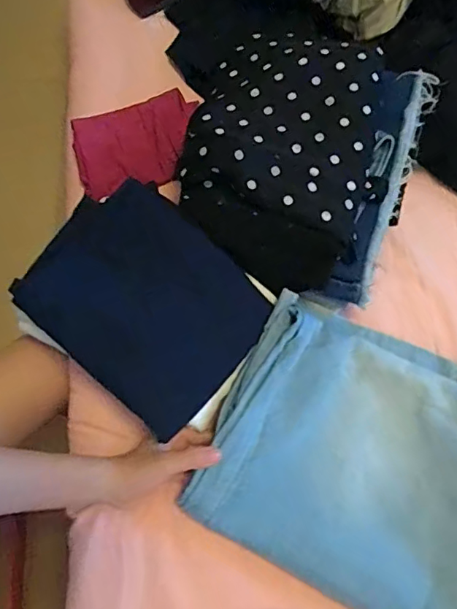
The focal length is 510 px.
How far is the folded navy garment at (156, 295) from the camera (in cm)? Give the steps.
Endpoints: (61, 227), (227, 379)
True size ≈ 22.9 cm
Apparent size = √((227 − 61)² + (379 − 227)²) = 225 px
Distance from the camera = focal length × true size ÷ apparent size = 510 × 22.9 ÷ 225 = 51.9 cm
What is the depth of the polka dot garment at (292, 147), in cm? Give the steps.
Endpoints: (280, 34), (280, 291)
True size ≈ 28.0 cm
Apparent size = 291 − 34 = 257 px
Distance from the camera = focal length × true size ÷ apparent size = 510 × 28.0 ÷ 257 = 55.6 cm
